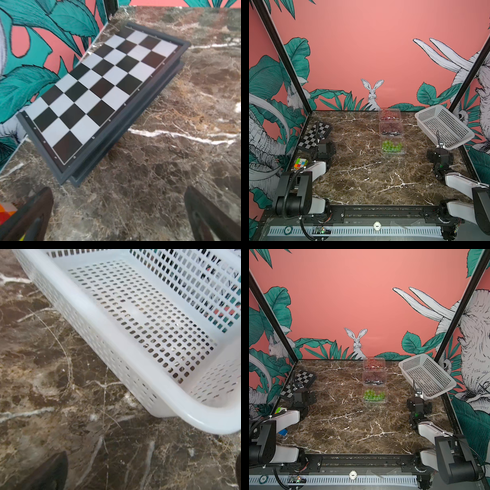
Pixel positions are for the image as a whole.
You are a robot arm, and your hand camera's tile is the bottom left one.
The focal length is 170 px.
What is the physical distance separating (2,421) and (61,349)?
0.09 m

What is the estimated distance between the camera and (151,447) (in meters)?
0.18

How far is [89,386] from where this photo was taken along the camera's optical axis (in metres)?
0.20

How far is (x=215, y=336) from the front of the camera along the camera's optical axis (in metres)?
0.27

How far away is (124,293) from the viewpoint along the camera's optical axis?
0.29 meters

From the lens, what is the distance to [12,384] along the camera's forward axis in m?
0.20

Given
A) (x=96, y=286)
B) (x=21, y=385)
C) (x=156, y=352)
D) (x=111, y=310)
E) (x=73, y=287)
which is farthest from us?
(x=96, y=286)

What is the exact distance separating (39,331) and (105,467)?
0.17m

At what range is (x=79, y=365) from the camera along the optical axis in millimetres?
218

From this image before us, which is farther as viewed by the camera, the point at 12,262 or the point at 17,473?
the point at 12,262

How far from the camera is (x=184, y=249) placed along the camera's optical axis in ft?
0.84

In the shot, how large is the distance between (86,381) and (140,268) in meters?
0.25

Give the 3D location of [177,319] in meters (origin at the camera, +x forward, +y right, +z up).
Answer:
(0.282, 0.100, 0.081)

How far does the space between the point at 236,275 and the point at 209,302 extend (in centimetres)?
5.0

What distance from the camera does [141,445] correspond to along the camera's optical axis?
180 millimetres

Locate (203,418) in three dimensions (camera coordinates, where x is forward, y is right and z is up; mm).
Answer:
(98, 50, -27)

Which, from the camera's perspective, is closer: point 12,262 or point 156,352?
point 156,352
